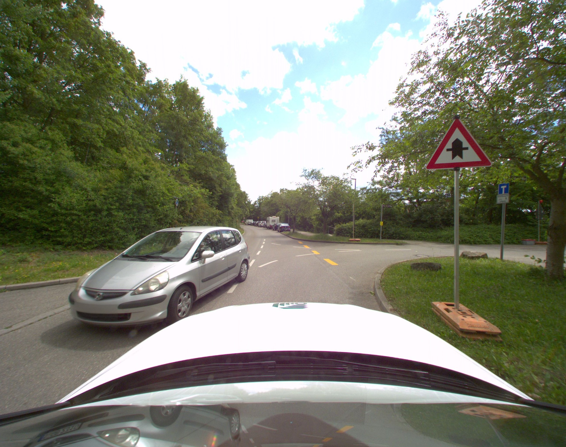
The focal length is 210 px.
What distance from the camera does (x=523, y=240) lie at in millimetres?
14693

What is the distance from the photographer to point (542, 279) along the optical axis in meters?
4.80

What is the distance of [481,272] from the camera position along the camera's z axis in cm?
574

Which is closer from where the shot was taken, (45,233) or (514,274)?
(514,274)

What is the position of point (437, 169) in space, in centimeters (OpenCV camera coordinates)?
(226, -79, 317)

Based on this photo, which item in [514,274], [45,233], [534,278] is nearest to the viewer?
[534,278]

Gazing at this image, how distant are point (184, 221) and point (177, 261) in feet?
33.9

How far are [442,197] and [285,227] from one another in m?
20.0

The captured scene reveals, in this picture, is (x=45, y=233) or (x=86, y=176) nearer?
(x=45, y=233)

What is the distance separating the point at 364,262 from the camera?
27.3ft

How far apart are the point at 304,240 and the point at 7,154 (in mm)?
16489

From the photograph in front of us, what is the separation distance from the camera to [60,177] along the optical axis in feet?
23.0

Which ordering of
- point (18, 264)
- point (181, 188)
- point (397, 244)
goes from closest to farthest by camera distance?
point (18, 264) → point (181, 188) → point (397, 244)

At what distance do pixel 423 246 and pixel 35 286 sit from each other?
17209mm

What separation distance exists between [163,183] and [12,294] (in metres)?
5.90

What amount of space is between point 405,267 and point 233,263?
5.17 m

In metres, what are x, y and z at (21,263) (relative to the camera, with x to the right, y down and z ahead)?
(-7.19, 1.10, 5.74)

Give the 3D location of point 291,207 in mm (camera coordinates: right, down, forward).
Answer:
(643, -1933, 28228)

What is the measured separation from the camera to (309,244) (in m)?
15.7

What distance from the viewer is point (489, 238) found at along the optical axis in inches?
595

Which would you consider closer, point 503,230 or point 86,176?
point 86,176

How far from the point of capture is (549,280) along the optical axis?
4740 mm

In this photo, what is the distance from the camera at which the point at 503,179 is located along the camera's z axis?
7.72 m
